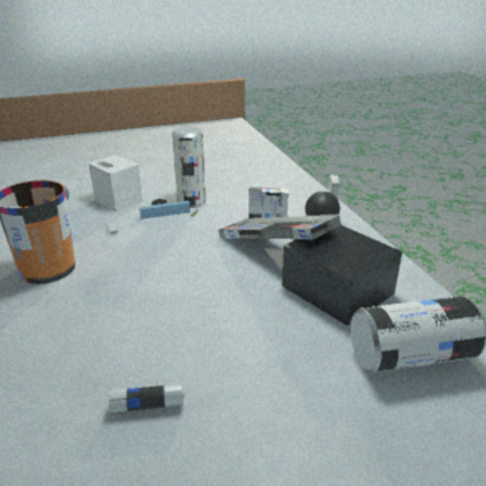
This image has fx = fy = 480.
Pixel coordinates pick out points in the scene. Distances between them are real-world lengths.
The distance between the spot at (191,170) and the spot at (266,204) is 14.1 cm.
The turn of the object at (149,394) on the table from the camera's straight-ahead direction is 82 deg.
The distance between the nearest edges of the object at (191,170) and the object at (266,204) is 8.9 cm.
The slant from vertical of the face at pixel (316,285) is 0 deg.
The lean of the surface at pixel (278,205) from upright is 0 deg.
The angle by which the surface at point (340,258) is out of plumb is 90 deg.
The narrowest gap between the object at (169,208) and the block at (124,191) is 4.7 cm.
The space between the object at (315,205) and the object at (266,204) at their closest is 2.7 cm.
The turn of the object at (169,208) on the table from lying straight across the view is 17 deg.
